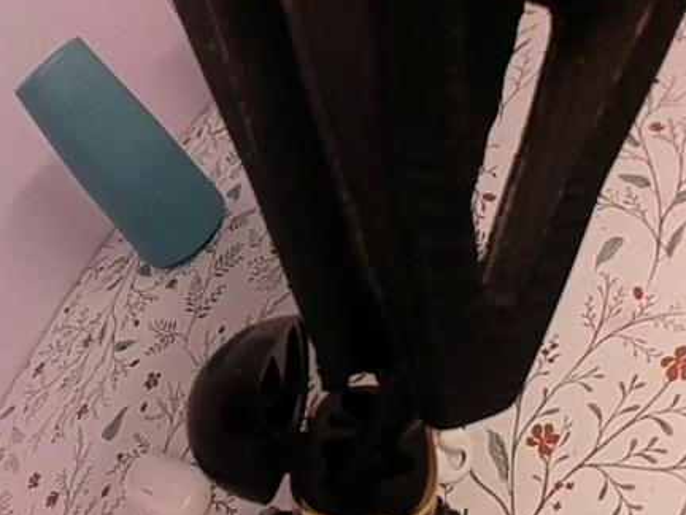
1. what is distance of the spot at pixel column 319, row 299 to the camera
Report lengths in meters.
0.075 m or so.
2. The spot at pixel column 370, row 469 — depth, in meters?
Roughly 0.072 m from the viewpoint.
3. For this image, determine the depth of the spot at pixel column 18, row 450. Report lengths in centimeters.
Its depth is about 41.1 cm.
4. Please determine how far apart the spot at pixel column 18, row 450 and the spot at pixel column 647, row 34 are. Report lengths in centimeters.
52.6 cm or so.
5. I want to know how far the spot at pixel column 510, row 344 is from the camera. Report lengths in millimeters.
Maybe 63 mm.
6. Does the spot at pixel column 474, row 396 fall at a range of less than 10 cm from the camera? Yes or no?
yes
